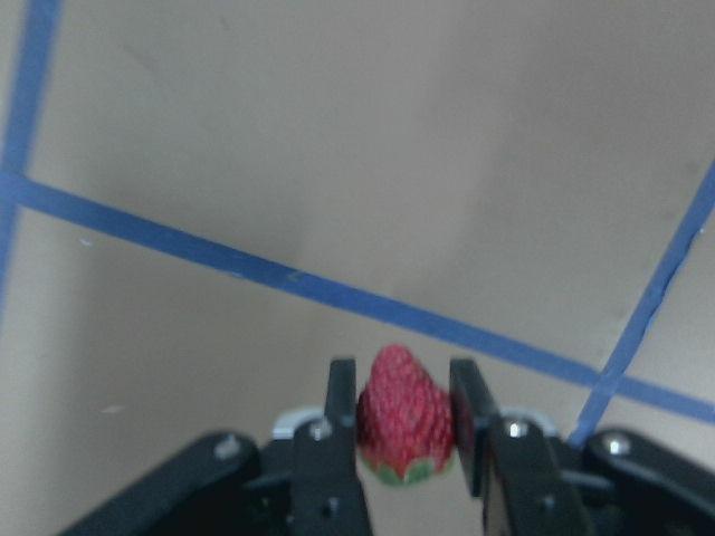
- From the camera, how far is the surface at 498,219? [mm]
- 188 mm
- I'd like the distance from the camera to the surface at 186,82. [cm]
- 16.4 cm
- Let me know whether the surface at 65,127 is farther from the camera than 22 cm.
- No
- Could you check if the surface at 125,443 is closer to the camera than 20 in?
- Yes
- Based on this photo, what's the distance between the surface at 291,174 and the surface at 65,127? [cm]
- 7.1 cm
